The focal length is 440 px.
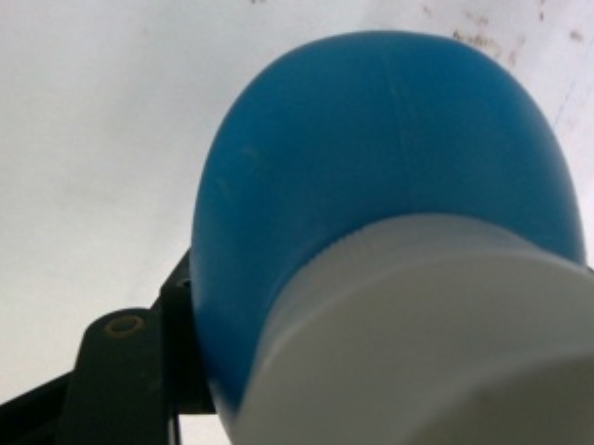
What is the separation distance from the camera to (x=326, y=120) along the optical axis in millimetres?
87

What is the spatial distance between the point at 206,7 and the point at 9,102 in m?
0.109

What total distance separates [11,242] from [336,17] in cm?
20.8

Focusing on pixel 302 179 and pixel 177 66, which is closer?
pixel 302 179

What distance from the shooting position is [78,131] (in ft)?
0.760

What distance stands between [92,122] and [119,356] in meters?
0.183

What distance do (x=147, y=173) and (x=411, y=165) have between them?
0.606 ft

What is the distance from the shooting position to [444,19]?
0.227 m

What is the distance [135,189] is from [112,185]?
1.1 cm

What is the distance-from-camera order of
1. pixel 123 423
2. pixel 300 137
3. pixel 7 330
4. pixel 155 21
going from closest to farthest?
pixel 123 423 → pixel 300 137 → pixel 155 21 → pixel 7 330

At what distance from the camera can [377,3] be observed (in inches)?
8.83

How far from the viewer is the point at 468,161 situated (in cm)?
8.6

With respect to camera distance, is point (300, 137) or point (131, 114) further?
point (131, 114)

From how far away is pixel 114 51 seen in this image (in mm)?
224

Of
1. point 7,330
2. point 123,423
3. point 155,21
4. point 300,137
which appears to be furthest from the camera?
point 7,330

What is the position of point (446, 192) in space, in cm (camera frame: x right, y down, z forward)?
(2.9, -0.6, 8.3)

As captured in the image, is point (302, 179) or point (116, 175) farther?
point (116, 175)

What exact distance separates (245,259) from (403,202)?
32mm

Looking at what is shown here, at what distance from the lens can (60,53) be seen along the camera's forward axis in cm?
22.4

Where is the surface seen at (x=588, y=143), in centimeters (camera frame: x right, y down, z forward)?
(17.0, -4.6, 24.5)

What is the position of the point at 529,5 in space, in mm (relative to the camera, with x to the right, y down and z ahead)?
(125, -117, 227)

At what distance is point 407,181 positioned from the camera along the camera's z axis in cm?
8.3

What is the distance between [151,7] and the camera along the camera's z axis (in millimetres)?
221
